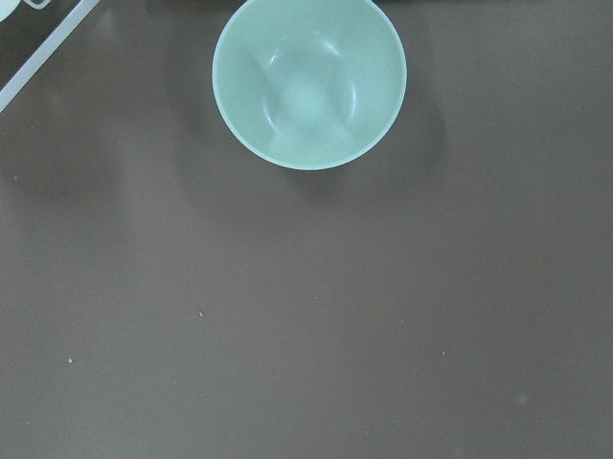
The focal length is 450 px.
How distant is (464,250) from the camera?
35.7 centimetres

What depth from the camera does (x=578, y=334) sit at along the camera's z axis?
35.4 centimetres

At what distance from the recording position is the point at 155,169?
1.178 feet

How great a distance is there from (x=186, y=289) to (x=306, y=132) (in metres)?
0.159

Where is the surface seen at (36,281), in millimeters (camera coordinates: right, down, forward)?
(-215, 39, 354)

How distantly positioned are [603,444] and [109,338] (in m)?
0.400

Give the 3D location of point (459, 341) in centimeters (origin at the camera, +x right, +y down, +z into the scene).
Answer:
(12.1, 8.7, 35.3)

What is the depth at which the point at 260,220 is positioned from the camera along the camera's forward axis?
35.8 centimetres

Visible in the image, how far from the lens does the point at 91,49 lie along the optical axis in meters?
0.364

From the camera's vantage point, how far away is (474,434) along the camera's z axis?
34.9cm

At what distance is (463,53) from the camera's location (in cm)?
36.6

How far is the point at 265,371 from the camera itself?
0.351 metres

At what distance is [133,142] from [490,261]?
0.303 meters

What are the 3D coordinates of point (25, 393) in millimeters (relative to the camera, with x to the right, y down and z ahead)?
(-222, 128, 350)

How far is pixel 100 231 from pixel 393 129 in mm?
250

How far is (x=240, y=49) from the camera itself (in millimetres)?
332

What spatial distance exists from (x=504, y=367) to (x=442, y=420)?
0.064 m

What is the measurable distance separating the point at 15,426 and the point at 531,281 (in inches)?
16.69
